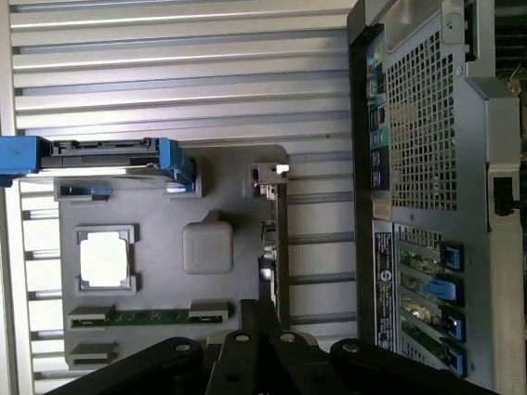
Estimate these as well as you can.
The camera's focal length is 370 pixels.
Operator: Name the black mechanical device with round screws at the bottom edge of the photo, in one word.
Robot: Gripper
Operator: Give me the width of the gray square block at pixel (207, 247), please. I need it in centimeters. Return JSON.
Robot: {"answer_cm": 2.8}
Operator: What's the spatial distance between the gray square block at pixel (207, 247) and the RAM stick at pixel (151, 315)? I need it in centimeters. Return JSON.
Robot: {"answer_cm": 16.4}
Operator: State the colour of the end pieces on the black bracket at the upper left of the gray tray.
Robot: Blue
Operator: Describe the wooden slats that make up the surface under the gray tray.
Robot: The slats look metal, not wooden.
